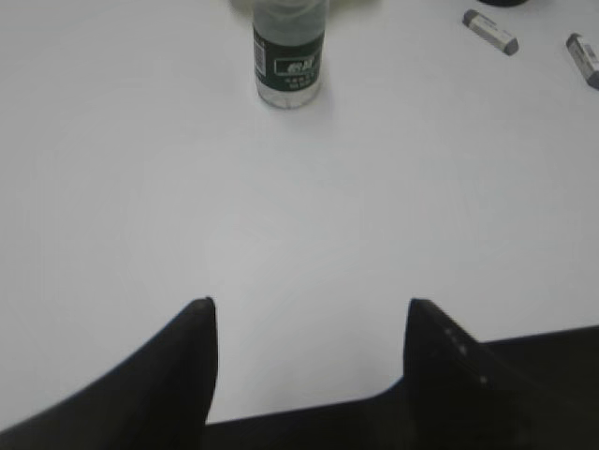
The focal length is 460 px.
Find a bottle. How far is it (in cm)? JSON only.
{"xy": [287, 25], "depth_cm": 34.0}
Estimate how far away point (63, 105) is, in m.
0.411
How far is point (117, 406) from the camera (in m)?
0.072
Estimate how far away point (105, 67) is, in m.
0.434
